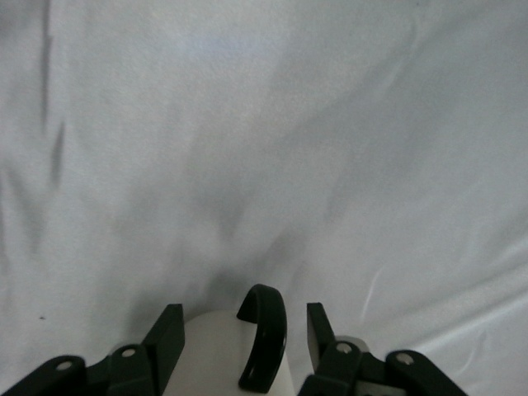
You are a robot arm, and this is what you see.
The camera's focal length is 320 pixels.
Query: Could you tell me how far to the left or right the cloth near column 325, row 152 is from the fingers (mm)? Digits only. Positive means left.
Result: -49
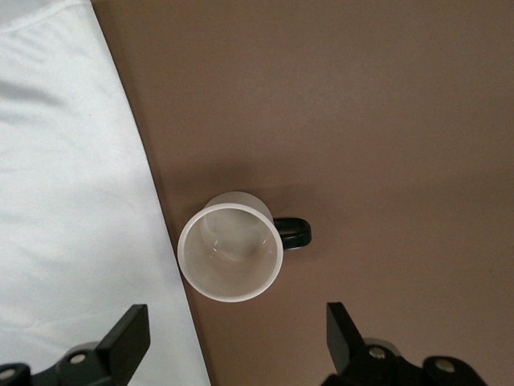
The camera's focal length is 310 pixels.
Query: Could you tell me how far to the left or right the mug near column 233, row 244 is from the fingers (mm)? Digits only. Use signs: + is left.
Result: +18
